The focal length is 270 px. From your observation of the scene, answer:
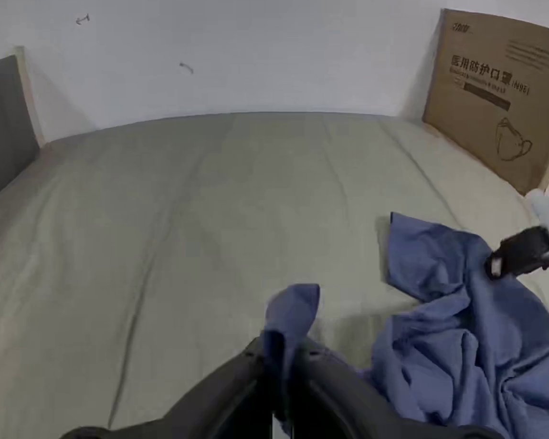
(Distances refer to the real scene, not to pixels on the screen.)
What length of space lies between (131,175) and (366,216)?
0.465m

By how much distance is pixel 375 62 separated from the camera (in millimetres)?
832

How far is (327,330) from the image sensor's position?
264mm

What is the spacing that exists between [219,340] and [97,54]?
0.914 metres

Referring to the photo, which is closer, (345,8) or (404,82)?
(345,8)

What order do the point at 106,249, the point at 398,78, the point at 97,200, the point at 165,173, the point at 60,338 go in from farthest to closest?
1. the point at 398,78
2. the point at 165,173
3. the point at 97,200
4. the point at 106,249
5. the point at 60,338

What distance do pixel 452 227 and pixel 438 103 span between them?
2.466ft

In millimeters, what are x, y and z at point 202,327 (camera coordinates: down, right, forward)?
(112, -76, 263)

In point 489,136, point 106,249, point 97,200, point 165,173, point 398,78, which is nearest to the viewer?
point 106,249

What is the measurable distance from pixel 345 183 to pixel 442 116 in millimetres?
718

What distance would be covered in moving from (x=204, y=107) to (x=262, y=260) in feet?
2.267

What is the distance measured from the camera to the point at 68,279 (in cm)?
29.6

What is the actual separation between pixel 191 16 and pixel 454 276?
0.911 meters

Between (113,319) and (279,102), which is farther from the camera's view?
(279,102)

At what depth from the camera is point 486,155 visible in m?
0.693

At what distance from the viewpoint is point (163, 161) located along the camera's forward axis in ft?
1.854

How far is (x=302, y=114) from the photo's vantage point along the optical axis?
85.6cm

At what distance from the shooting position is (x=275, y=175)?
1.698 ft

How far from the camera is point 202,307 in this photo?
0.929ft

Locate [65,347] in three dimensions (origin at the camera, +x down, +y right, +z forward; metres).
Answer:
(0.141, -0.234, 0.222)

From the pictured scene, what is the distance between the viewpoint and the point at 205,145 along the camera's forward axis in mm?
631

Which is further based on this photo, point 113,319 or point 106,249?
point 106,249

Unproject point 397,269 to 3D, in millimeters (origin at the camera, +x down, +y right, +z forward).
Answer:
(65, 161, 327)
